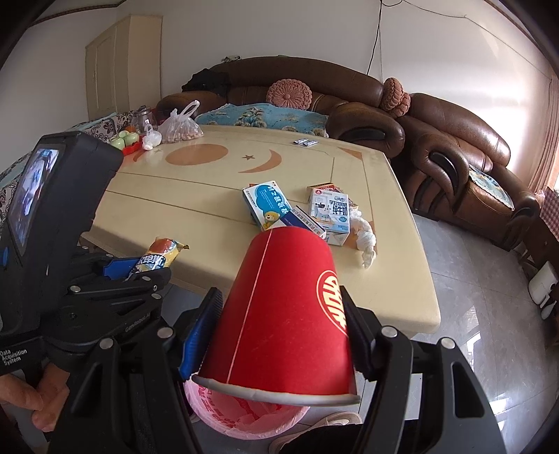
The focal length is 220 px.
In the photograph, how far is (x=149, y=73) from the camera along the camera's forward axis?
177.7 centimetres

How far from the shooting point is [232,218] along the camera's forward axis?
0.38m

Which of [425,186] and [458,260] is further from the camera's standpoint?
[425,186]

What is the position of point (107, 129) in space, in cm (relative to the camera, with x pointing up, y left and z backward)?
(94.1, 148.4, -127.5)

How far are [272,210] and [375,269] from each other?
190 mm

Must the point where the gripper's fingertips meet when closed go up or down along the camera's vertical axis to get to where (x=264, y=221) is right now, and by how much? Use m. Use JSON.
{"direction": "up", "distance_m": 0.058}

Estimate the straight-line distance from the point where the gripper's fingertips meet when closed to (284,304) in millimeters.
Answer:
51

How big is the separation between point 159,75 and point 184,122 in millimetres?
2396

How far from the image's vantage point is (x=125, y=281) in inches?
4.63

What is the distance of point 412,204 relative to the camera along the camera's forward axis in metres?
1.27

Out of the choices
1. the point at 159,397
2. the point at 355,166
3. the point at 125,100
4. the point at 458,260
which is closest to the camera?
the point at 159,397

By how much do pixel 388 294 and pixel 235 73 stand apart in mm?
2121

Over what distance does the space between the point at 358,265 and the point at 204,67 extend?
2.62 meters

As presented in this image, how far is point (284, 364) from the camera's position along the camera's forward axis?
0.201 ft

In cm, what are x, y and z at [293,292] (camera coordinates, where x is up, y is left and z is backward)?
(-2.3, -0.7, -8.4)

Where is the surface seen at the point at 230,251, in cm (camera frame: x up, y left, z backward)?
(-2.4, 7.0, -32.2)

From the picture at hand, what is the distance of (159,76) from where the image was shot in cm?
194.7

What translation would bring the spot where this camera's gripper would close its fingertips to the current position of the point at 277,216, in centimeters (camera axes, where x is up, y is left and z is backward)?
(6.7, -0.1, -20.8)

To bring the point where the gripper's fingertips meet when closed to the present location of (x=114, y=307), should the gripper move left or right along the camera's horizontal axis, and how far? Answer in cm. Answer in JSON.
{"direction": "left", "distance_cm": 8.5}

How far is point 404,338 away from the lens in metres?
0.06

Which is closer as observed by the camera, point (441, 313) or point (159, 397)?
point (159, 397)

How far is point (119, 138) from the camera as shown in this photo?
627 millimetres

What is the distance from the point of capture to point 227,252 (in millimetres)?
320

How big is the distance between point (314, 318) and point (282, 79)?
6.239 feet

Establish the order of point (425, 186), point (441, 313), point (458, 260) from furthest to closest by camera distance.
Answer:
point (425, 186), point (458, 260), point (441, 313)

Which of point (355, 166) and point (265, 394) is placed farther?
point (355, 166)

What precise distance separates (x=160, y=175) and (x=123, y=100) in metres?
2.46
